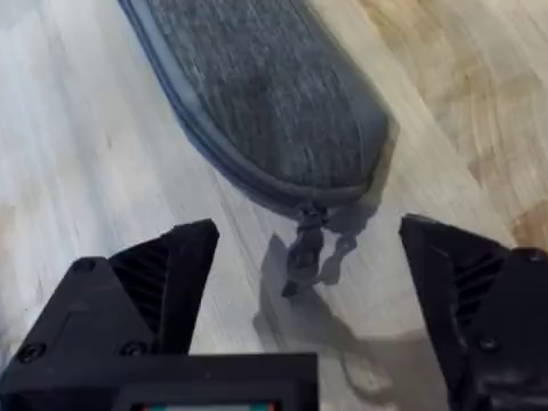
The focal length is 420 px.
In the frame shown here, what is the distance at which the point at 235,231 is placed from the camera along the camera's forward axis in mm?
262

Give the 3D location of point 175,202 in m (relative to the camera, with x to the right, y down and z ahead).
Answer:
(-0.067, -0.002, 0.293)

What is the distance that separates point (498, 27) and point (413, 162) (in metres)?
0.073

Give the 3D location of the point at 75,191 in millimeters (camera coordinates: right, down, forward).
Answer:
(-162, -12, 356)

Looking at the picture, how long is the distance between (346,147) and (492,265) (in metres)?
0.079

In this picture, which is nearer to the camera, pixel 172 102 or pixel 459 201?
pixel 172 102

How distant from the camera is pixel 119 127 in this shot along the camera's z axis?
33.4 centimetres

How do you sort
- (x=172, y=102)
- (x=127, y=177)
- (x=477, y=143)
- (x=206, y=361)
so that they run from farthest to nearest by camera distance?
1. (x=127, y=177)
2. (x=477, y=143)
3. (x=172, y=102)
4. (x=206, y=361)

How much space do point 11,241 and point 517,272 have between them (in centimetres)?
41.8

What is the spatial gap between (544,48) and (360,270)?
134mm

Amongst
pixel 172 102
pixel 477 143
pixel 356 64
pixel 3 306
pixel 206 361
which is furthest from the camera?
pixel 3 306

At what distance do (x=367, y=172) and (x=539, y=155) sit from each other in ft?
0.247

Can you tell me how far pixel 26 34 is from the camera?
425mm

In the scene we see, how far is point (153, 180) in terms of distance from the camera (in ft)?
1.007

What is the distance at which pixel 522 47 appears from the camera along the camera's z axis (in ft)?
0.594

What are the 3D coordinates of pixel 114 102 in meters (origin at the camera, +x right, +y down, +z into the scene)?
(-0.125, -0.082, 0.340)

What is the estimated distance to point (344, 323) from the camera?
21.7 centimetres

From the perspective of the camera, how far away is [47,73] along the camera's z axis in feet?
1.304

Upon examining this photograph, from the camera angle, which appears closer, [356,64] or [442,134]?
[442,134]

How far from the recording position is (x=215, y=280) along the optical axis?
267 millimetres

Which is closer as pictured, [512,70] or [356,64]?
[512,70]

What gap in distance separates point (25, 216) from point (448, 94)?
370 mm

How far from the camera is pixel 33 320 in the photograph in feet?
1.219
